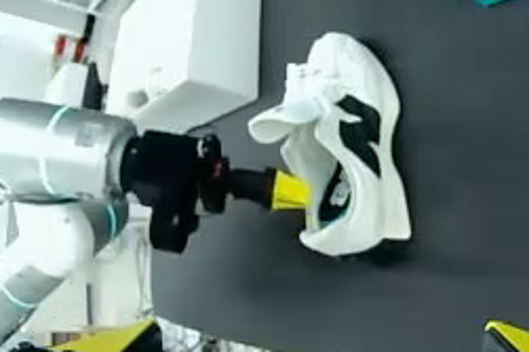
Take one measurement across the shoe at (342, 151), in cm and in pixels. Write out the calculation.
Physical size ≈ 22.3 cm
Opposite edges: (302, 67), (385, 240)
Size in pixels = √((385 - 302)² + (240 - 67)²) = 192 px
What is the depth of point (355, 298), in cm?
54.2
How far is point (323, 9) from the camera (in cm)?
65.7
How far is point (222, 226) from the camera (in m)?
0.766
